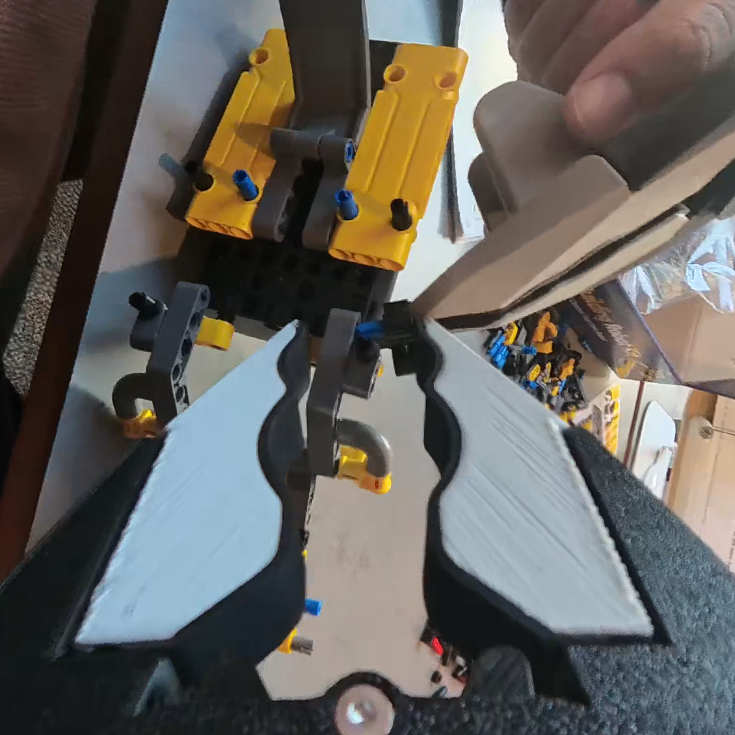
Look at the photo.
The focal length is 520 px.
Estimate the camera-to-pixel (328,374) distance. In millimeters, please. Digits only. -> 137
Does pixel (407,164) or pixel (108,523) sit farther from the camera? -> pixel (407,164)
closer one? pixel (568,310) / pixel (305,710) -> pixel (305,710)
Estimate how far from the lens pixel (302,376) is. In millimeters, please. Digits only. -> 119
